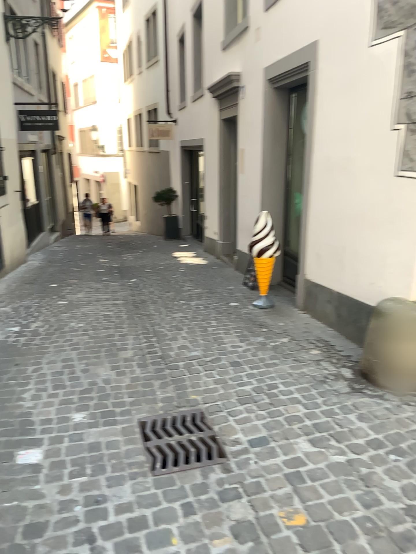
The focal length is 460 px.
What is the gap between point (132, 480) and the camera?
2.06 metres

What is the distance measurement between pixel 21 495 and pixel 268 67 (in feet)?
14.8

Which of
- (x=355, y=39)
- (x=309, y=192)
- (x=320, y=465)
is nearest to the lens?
(x=320, y=465)

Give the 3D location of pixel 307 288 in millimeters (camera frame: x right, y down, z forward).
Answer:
(916, 116, 4281)

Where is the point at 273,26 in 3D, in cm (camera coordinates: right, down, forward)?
(67, -259, 480)

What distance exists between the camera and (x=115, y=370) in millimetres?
3154

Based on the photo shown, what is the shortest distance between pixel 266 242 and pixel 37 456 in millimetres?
3084

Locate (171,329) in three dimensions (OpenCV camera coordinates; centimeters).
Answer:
(-33, 47, 400)

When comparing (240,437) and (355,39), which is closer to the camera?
(240,437)

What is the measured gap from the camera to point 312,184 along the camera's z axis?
13.2ft

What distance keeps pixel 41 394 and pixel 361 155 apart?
2.62 meters

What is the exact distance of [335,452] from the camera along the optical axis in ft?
7.11

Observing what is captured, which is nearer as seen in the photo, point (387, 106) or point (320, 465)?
point (320, 465)

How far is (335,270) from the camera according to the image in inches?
144

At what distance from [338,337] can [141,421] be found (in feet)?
5.71

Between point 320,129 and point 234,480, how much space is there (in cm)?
284

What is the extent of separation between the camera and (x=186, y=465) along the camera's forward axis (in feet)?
7.15

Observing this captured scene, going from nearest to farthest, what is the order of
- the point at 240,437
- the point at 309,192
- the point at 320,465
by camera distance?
the point at 320,465 → the point at 240,437 → the point at 309,192

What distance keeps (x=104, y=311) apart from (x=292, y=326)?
187 centimetres

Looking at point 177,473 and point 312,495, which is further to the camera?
point 177,473

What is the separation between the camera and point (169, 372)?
10.2 feet

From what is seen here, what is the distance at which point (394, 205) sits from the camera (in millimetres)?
2863

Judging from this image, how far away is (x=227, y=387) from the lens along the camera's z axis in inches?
113
